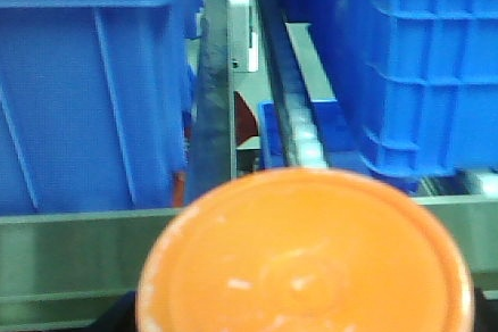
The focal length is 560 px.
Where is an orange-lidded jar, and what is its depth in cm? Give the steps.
Position in the image: (303, 306)
Edges: (137, 316), (473, 316)
Apparent size = 473 − 137 = 336 px
Real size ≈ 4.9 cm
Distance from the camera = focal length × real size ÷ apparent size = 560 × 4.9 ÷ 336 = 8.2 cm
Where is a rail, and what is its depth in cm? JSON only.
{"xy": [48, 260], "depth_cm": 38.9}
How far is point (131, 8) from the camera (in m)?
0.31
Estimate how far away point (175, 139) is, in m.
0.40
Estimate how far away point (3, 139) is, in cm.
34.7
